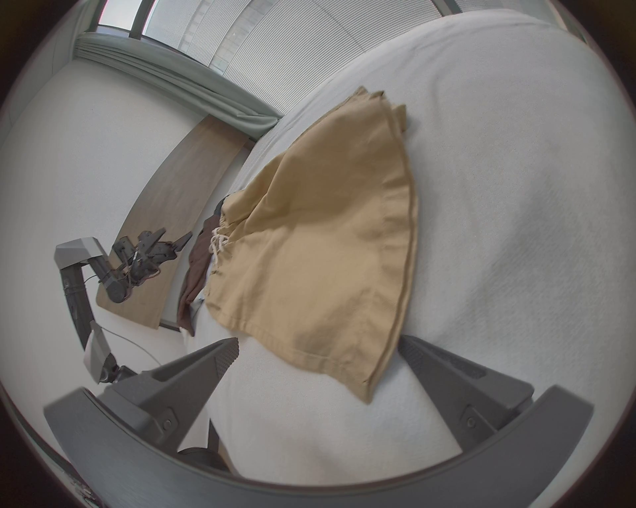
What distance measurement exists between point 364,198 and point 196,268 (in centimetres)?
53.0

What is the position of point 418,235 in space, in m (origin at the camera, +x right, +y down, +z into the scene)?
(0.063, -0.012, 0.096)

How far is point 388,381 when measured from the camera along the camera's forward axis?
0.246ft

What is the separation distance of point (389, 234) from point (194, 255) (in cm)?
62.7

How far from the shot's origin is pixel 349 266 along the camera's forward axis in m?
0.124

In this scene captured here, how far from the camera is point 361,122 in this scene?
9.9 cm

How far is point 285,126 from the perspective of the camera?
0.641 meters

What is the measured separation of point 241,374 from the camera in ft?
0.544

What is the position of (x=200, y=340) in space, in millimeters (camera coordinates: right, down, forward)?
(-274, 201, 331)

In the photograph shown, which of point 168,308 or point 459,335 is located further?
point 168,308

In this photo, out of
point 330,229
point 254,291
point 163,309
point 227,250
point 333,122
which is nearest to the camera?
point 333,122

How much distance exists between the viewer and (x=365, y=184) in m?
0.123

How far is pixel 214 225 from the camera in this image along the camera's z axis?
0.540 meters

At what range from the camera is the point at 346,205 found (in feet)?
0.470

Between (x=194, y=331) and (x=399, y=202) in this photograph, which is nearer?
(x=399, y=202)

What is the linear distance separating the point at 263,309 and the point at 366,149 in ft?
0.585

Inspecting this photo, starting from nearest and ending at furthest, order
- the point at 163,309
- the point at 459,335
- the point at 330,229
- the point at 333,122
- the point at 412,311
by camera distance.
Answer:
the point at 459,335, the point at 412,311, the point at 333,122, the point at 330,229, the point at 163,309

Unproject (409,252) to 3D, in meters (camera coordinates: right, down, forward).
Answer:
(0.055, -0.002, 0.094)

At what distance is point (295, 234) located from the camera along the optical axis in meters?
0.188

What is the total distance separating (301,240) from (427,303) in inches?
5.14

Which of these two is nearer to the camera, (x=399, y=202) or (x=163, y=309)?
(x=399, y=202)

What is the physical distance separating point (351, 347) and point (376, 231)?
7.9cm

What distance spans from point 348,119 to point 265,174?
169 millimetres
